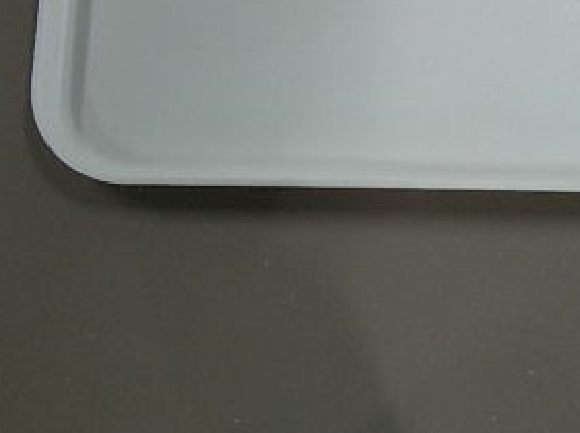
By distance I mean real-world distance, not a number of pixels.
Operator: Judging from the image, how far is pixel (560, 75) from pixel (450, 409)? Round it.
Robot: About 12 cm, straight-line.
Operator: Judging from the image, how far is pixel (471, 27) from pixel (155, 1)? Round it.
Robot: About 11 cm, straight-line.
Operator: Judging from the image, how far is pixel (415, 262) from pixel (415, 116)? Round it.
Robot: About 5 cm, straight-line.
Operator: What is the distance between the camera and pixel (415, 262)? Round it.
Robot: It's about 32 cm away.
Operator: Tell me how far into the scene pixel (560, 75) sits, measured from the camera. Round it.
Robot: Depth: 33 cm.
Operator: Depth reading at pixel (450, 409)? Round it.
Robot: Somewhere near 31 cm.
Operator: What is the depth value of pixel (471, 27)? Round it.
Robot: Estimated at 33 cm.
Operator: Checking: how far is pixel (155, 1) from my camera right now? Round it.
Robot: The depth is 34 cm.
